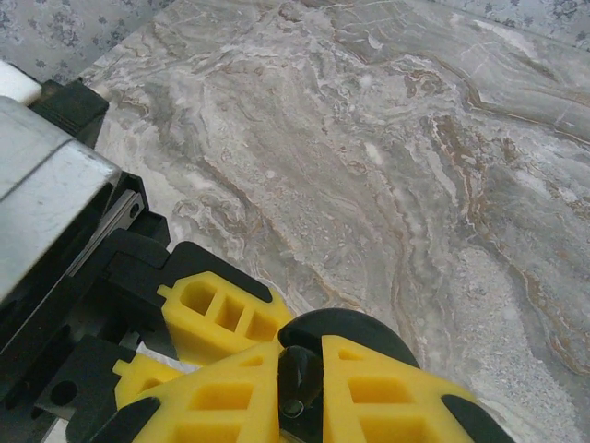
Q1. Depth reading at the charging case at 355,325? Reply in plain English.
A1. 10.4cm, roughly.

Q2. I need to know which is nearer the camera, pixel 222,221 or pixel 460,341. Reply in plain English.
A2. Pixel 460,341 sits closer.

Q3. What is the direct line distance between the charging case at 355,325 and the desk at 369,138? Reply in plain English.
A3. Just about 32.4cm.

Q4. What's the camera's distance to the desk at 369,138? Reply in plain English.
A4. Its depth is about 39.7cm.

